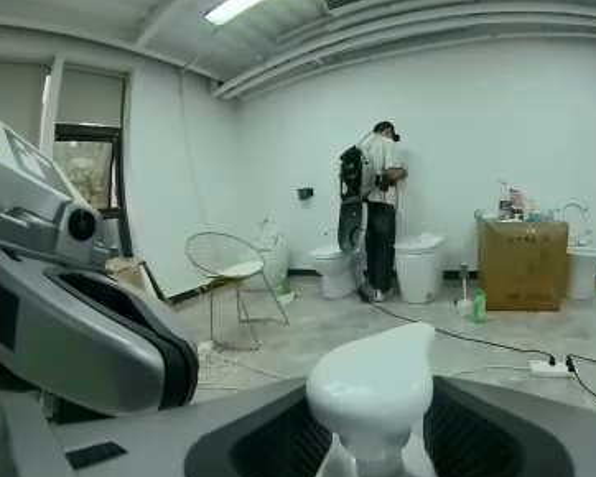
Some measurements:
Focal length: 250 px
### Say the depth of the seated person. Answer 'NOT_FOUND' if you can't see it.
NOT_FOUND

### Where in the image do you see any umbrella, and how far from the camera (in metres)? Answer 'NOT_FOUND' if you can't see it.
NOT_FOUND

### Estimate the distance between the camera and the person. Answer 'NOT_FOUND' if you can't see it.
1.85 metres

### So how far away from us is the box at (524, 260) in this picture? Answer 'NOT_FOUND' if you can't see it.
1.15 metres

